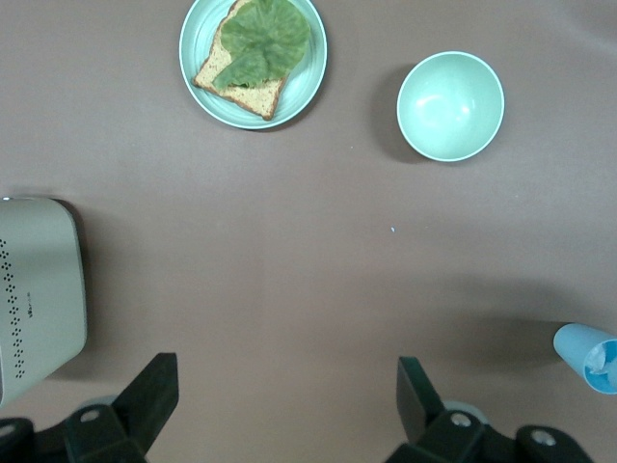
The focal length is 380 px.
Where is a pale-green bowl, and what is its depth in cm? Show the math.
Location: (450, 103)
Edges: (411, 145), (489, 67)
Span in pixels = sqrt((489 - 411)^2 + (145 - 67)^2) = 110 px
Actual span ≈ 13.2 cm
Depth = focal length * actual span / span in pixels = 380 * 13.2 / 110 = 45.6 cm
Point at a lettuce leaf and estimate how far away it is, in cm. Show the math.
Location: (266, 36)
Edges: (222, 44), (307, 44)
Span in pixels = 307 - 222 = 85 px
Actual span ≈ 11.2 cm
Depth = focal length * actual span / span in pixels = 380 * 11.2 / 85 = 50.1 cm
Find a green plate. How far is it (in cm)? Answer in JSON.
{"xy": [299, 86], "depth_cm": 51.7}
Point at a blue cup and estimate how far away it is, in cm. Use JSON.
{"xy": [588, 349], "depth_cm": 48.4}
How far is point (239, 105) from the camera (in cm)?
51.3
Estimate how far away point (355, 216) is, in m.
0.546
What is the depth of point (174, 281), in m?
0.570
